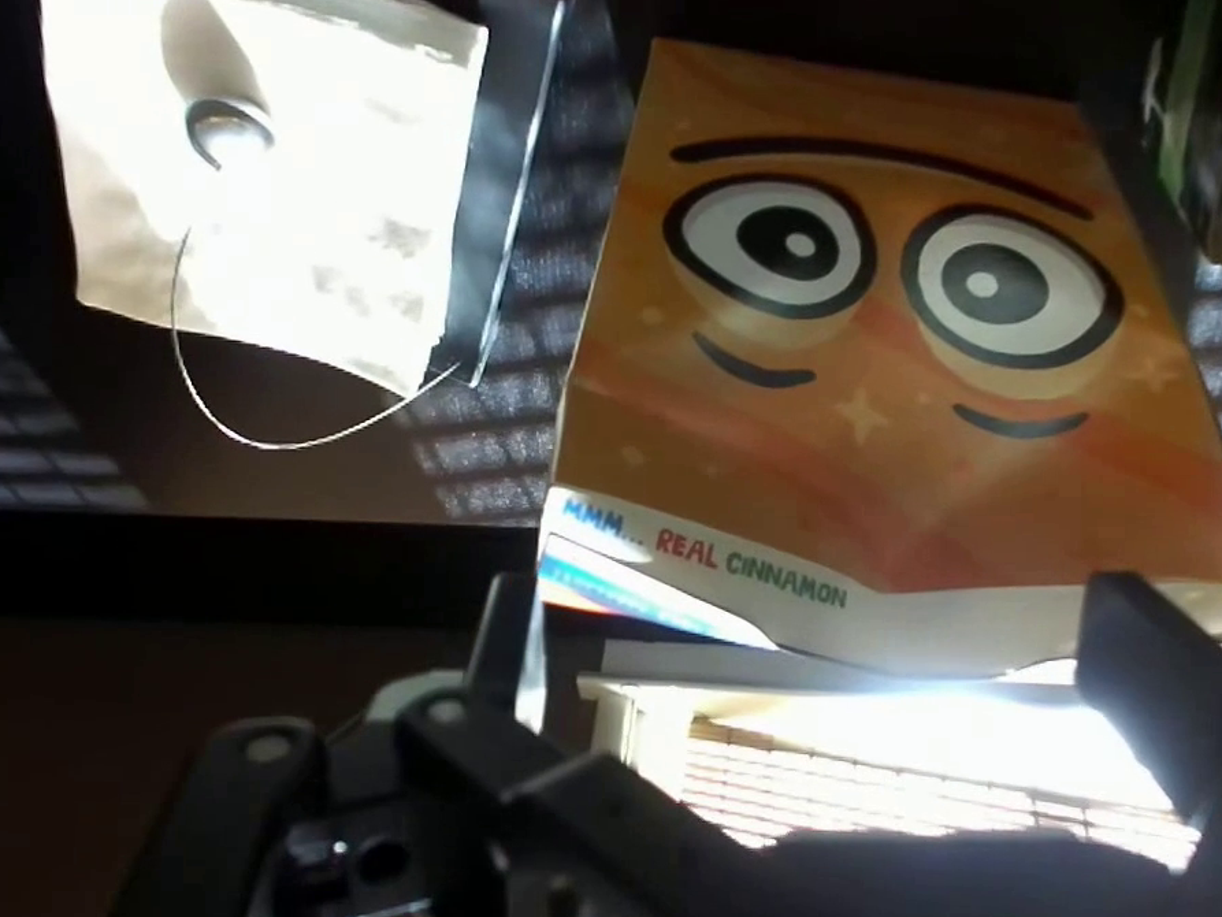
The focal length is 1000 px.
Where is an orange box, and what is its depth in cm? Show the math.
Location: (891, 435)
Endpoints: (585, 325), (1217, 426)
Apparent span = √((1217 − 585)² + (426 − 325)²) = 640 px
Physical span ≈ 18.6 cm
Distance from the camera = focal length × physical span / apparent span = 1000 × 18.6 / 640 = 29.1 cm
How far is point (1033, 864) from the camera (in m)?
0.092
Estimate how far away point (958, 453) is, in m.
0.281
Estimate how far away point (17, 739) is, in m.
1.271
